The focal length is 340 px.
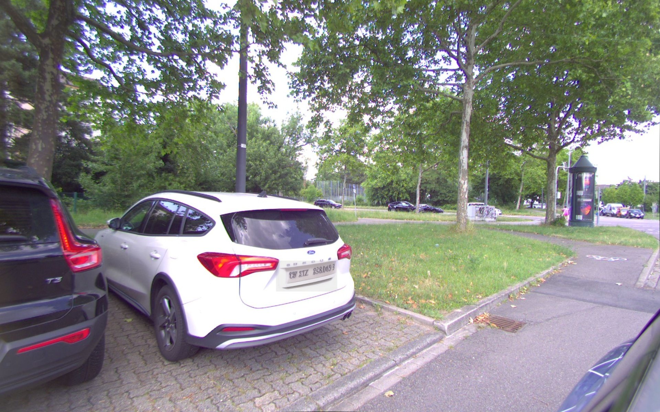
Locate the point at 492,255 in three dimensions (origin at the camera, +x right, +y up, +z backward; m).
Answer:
(3.94, -1.22, -8.07)

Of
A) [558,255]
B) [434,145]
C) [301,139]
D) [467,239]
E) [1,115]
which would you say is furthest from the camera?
[434,145]

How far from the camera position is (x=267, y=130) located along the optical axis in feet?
93.1

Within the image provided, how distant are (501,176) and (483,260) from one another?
68673 mm

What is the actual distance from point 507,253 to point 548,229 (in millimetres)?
10292

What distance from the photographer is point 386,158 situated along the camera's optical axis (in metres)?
35.0

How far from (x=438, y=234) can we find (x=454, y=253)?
453 cm

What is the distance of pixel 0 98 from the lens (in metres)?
18.1

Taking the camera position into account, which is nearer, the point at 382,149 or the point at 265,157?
the point at 265,157

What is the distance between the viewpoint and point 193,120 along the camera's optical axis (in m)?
11.8

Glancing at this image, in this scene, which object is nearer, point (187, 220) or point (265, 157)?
point (187, 220)

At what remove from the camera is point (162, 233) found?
3483 mm

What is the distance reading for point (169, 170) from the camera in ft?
74.1

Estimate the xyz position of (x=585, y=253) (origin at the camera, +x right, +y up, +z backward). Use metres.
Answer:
(7.60, -1.44, -9.97)

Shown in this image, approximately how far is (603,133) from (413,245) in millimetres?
21514

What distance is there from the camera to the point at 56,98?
7283mm

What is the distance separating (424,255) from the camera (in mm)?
7923

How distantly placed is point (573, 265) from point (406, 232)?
201 inches

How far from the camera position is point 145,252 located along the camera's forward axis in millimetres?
3526

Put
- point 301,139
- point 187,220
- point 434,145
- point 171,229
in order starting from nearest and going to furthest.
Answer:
point 187,220
point 171,229
point 301,139
point 434,145

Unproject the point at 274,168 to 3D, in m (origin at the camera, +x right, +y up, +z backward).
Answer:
(-3.89, 2.46, -25.84)

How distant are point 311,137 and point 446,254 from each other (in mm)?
20426

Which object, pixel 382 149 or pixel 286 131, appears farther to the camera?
pixel 382 149
